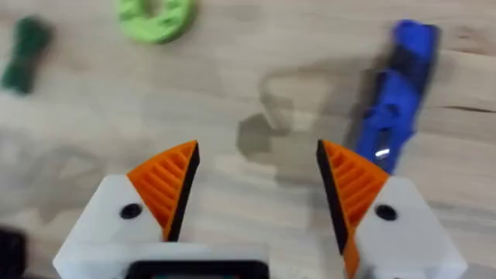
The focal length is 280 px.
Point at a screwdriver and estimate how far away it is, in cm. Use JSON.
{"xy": [395, 101], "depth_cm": 29.1}
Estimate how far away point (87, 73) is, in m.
0.378
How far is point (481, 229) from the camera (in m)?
0.335
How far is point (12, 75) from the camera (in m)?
0.369
